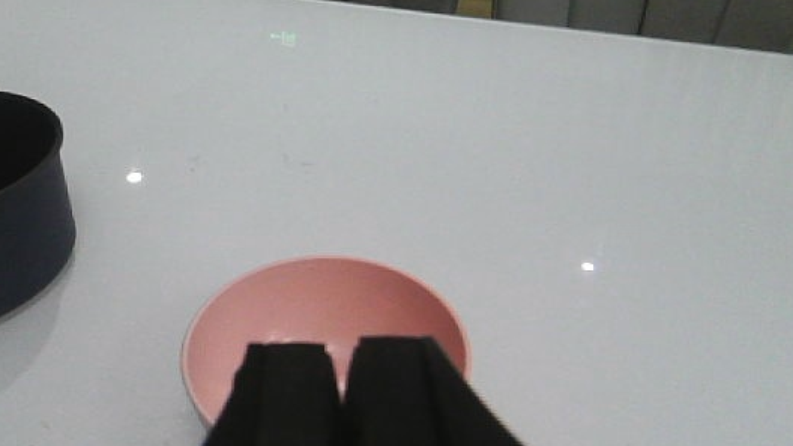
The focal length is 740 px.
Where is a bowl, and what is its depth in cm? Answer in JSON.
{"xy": [326, 301], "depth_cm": 41.0}
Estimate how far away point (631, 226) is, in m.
0.530
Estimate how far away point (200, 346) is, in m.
0.360
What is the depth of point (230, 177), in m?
0.584
